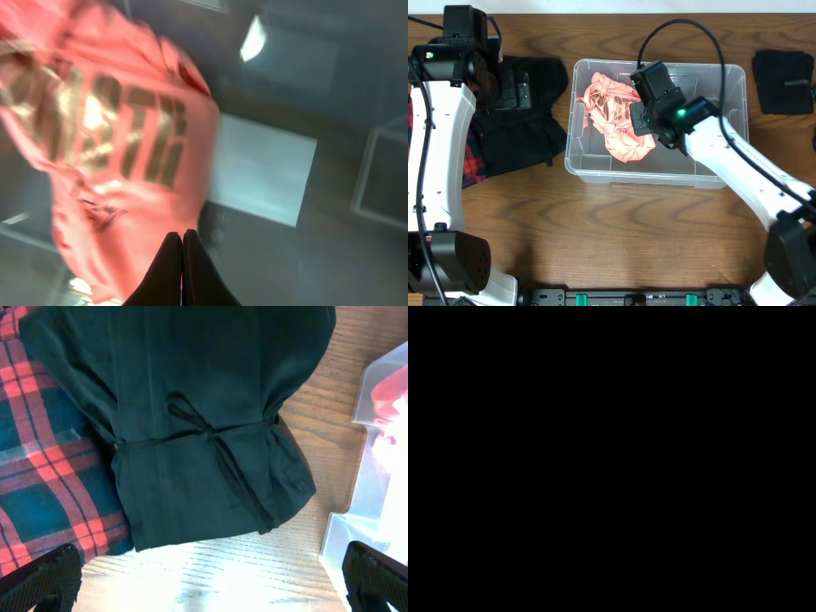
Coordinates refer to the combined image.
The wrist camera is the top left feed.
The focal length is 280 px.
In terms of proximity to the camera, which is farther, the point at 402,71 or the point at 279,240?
the point at 402,71

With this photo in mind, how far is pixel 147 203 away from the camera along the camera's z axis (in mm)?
189

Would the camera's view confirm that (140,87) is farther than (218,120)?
No

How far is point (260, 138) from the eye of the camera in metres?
0.229

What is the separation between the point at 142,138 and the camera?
191mm

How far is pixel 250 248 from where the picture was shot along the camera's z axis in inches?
8.70

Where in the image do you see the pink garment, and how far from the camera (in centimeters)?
[108,145], 18.9 centimeters

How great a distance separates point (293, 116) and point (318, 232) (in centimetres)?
9.5

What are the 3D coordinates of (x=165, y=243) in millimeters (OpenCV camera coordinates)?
(-12, 27, 81)

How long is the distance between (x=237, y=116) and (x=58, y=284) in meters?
0.197

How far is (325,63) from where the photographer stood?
241mm

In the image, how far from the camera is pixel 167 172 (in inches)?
7.59

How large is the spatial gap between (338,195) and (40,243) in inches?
9.58

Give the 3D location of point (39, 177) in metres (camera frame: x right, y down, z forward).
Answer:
(-0.136, 0.021, 0.218)

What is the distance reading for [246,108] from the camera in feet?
0.761

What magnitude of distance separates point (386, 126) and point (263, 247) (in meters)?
0.143

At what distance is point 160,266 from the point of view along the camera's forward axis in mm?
67
